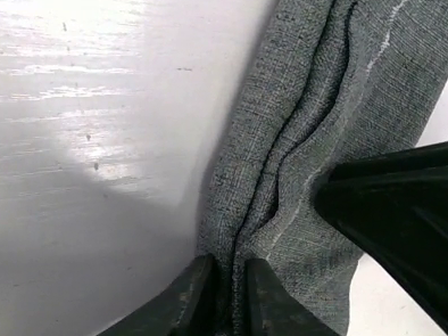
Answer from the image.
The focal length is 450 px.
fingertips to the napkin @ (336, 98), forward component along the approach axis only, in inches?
1.8 inches.
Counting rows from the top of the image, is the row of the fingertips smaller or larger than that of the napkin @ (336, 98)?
Larger.
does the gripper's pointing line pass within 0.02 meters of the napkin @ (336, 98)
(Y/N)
N
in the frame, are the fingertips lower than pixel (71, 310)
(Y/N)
N.
